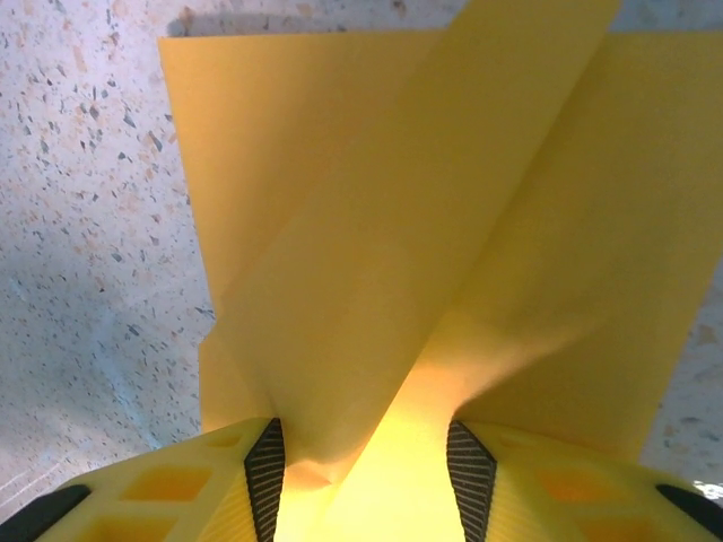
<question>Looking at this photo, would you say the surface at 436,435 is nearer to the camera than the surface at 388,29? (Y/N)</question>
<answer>N.</answer>
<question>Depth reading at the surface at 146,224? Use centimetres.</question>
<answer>About 11.3 centimetres.</answer>
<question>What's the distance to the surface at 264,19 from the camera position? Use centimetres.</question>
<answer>About 7.3 centimetres.</answer>
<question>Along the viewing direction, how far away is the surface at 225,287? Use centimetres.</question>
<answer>About 10.4 centimetres.</answer>
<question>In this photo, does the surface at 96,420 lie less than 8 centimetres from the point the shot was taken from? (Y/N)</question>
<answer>N.</answer>
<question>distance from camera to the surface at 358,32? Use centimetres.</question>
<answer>About 6.6 centimetres.</answer>
